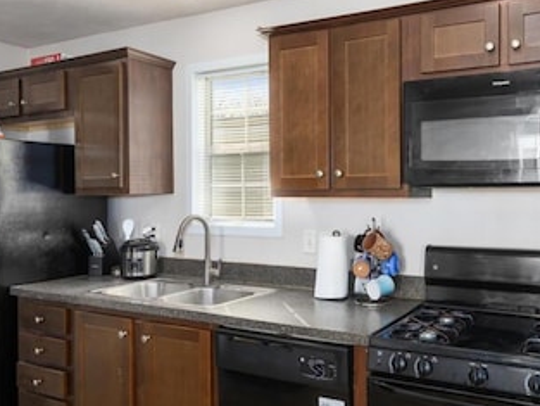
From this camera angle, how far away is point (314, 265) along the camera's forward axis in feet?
9.11

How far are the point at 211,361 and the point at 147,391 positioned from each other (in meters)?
0.44

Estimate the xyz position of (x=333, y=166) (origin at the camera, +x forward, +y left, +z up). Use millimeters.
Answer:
(2285, -296, 164)

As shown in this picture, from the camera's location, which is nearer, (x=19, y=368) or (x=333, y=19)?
(x=333, y=19)

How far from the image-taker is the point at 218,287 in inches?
118

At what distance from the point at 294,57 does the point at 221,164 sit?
1016 mm

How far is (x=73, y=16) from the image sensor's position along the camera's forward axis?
11.1 ft

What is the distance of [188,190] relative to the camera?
3.29m

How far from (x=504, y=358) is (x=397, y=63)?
123cm

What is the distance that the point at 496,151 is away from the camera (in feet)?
5.95

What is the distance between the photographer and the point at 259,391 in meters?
2.14

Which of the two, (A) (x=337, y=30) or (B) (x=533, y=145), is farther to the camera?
(A) (x=337, y=30)

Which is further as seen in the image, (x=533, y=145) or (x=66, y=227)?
(x=66, y=227)

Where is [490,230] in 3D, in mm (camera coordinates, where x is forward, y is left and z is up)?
(2189, -1002, -127)

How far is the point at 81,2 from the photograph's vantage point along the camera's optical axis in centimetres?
311

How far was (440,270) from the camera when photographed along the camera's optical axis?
226 centimetres

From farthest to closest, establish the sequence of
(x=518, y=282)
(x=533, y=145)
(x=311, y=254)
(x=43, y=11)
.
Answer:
(x=43, y=11), (x=311, y=254), (x=518, y=282), (x=533, y=145)

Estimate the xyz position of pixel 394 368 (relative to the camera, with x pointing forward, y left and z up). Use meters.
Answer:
(1.75, -0.44, -0.57)

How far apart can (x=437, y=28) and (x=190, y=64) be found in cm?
173

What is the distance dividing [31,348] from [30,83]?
1623 mm

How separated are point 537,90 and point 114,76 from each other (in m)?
2.34

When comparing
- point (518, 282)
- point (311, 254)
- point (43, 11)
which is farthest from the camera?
point (43, 11)

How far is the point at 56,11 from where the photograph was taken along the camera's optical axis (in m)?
3.28
